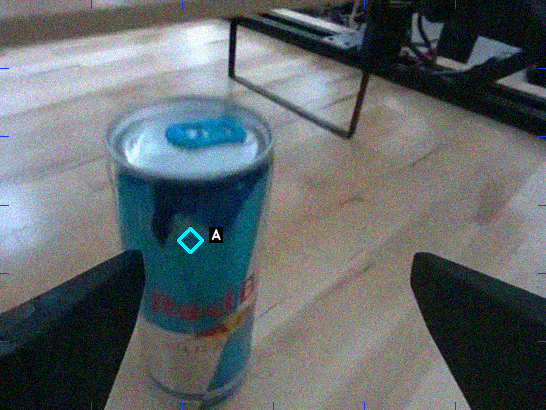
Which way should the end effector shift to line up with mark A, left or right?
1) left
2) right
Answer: 1) left
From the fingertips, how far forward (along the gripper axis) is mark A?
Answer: 10 mm
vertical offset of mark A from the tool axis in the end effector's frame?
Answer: up: 4 mm
